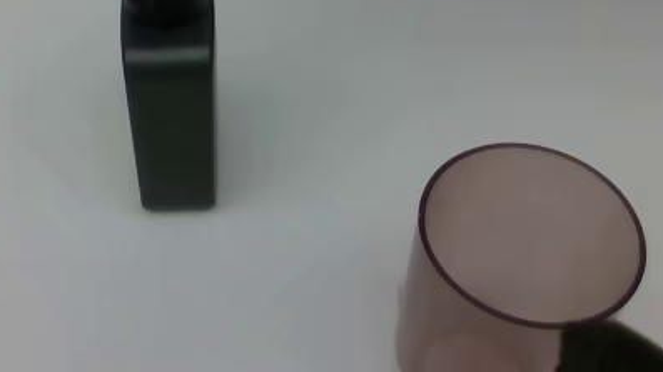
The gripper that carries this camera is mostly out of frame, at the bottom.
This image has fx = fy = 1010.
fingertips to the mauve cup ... 10.0 in
